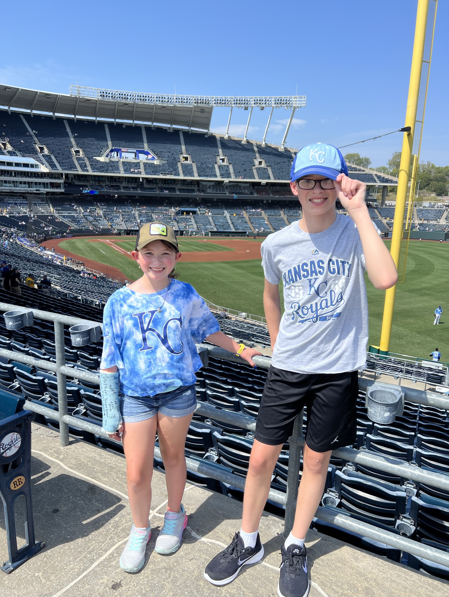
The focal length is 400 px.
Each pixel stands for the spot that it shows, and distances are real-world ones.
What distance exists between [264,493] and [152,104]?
81840mm

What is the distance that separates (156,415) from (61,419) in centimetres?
164

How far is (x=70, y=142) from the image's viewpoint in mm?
72062

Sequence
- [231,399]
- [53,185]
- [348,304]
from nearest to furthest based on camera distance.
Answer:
[348,304] → [231,399] → [53,185]

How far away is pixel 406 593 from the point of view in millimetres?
2496

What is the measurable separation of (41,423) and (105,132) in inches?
3197

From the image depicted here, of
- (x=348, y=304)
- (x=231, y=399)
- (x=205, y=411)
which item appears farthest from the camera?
(x=231, y=399)

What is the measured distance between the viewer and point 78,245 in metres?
46.9

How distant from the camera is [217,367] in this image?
10.6 m

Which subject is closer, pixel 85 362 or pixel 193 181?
pixel 85 362

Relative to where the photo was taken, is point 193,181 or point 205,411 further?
point 193,181

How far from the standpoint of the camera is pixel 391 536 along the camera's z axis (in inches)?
98.6

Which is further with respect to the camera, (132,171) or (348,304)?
(132,171)

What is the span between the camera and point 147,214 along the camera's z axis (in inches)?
2621

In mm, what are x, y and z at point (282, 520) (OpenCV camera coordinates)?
(457, 1742, 3158)

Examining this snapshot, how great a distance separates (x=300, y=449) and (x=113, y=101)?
81.8m

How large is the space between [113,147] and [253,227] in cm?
3047

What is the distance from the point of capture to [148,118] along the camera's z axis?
7819 centimetres

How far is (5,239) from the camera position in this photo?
41.0 metres

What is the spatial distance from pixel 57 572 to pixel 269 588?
1.36m

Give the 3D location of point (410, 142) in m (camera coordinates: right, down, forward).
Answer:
(5.18, -4.35, 11.20)

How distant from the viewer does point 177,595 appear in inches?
97.3

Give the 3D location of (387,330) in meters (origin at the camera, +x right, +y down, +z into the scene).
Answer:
(5.28, 1.03, 13.03)
